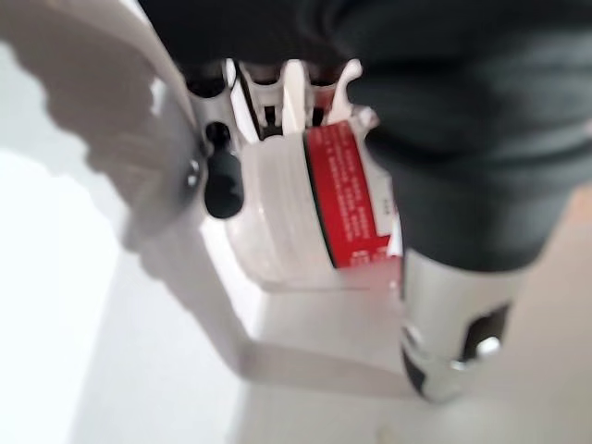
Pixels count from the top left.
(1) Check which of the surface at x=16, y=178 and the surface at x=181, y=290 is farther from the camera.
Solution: the surface at x=181, y=290
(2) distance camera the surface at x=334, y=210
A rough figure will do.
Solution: 5 inches
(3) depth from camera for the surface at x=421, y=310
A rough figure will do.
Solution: 3 inches
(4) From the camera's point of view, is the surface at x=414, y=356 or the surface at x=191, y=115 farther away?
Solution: the surface at x=191, y=115
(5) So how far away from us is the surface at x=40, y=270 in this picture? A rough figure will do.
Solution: 3 inches
